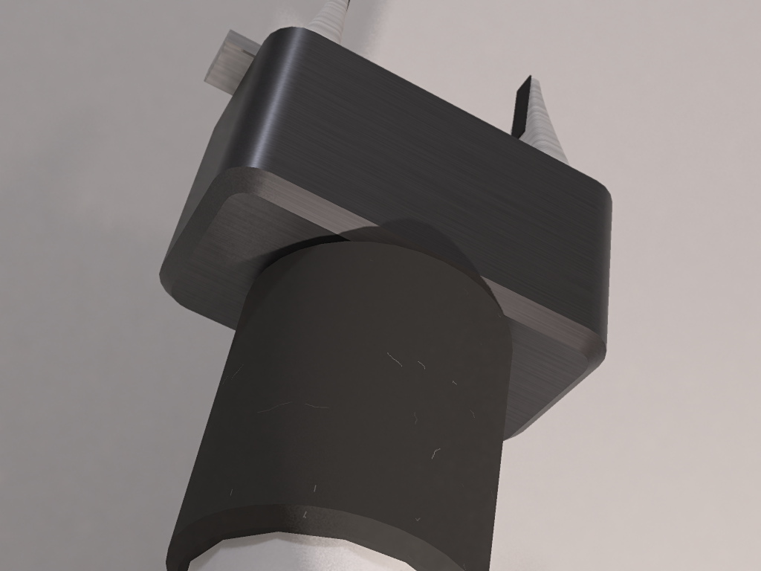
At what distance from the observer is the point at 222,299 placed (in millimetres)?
300

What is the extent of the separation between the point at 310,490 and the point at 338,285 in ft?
0.172

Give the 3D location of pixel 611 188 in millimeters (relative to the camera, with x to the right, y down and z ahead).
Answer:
(100, -42, 531)

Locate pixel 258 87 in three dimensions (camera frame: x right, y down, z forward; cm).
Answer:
(-2.9, -4.7, 29.3)

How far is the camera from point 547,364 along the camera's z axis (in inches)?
11.77

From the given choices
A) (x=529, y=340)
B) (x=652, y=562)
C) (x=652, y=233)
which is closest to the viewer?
(x=529, y=340)

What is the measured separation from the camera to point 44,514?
43.1 cm

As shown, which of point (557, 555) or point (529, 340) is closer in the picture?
point (529, 340)

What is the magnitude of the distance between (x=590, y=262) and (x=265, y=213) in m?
0.085

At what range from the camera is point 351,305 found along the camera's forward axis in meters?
0.260

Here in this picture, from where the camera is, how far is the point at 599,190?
12.87 inches

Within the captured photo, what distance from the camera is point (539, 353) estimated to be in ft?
0.972

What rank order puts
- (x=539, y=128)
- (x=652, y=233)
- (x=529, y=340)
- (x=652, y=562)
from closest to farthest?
(x=529, y=340)
(x=539, y=128)
(x=652, y=562)
(x=652, y=233)

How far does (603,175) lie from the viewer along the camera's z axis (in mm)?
536

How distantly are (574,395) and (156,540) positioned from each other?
0.161 meters

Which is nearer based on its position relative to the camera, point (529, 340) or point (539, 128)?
point (529, 340)

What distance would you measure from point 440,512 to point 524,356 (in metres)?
0.072

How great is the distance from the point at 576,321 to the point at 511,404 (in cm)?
3.2

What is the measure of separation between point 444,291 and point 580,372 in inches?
1.97

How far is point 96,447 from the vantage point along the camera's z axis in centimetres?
44.9

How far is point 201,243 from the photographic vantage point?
0.286 m

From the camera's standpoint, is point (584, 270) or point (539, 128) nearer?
point (584, 270)

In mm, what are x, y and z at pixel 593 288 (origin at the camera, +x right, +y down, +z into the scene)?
(52, 1, 303)
